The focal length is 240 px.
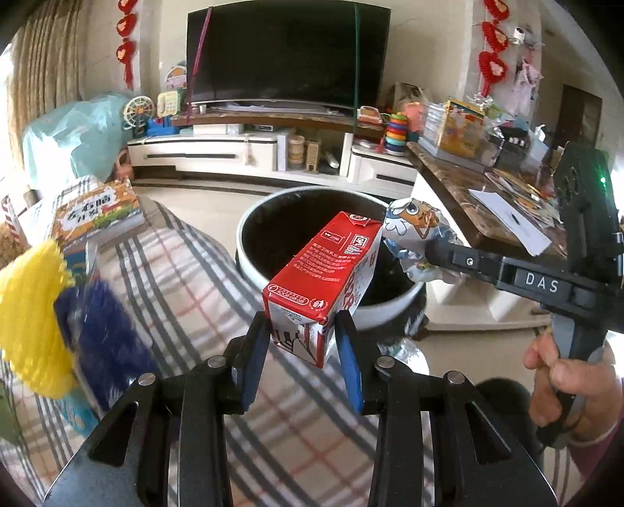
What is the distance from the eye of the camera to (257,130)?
4.168ft

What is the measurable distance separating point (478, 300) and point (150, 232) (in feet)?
3.13

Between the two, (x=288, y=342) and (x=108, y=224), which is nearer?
(x=288, y=342)

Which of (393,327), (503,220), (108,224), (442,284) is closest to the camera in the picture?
(393,327)

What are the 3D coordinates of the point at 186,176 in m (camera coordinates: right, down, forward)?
(-0.759, -0.531, 1.420)

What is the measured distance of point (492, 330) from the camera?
2.178 ft

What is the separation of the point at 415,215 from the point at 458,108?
0.81 meters

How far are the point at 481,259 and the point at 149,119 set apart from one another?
1943mm

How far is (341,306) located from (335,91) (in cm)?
137.0

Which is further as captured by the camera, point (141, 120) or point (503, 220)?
point (141, 120)

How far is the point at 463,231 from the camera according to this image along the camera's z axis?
1.596 feet

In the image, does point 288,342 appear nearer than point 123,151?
Yes

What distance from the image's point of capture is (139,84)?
1192mm

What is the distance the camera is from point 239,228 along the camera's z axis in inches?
9.26

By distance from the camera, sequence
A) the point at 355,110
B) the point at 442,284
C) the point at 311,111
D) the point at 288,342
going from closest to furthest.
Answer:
the point at 288,342
the point at 442,284
the point at 355,110
the point at 311,111

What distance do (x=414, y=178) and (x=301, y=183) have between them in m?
0.64

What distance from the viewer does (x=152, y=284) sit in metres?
0.19

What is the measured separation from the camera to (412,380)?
6.5cm

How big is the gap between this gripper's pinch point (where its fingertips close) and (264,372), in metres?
0.06

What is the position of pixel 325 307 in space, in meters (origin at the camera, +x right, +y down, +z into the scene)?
(0.010, 0.021, 0.096)

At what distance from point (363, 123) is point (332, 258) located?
1.26 meters

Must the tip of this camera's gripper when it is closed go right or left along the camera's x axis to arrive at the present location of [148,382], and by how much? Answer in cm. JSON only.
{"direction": "left", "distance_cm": 5.3}

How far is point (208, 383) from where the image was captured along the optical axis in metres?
0.07

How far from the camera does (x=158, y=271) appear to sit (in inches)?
8.11

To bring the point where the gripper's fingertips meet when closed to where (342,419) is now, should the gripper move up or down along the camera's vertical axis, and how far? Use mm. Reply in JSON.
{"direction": "down", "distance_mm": 73}

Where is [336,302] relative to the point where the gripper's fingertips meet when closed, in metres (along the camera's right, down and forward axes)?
(0.016, -0.015, -0.030)

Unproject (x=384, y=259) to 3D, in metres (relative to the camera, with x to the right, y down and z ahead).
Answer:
(0.109, 0.003, 0.298)
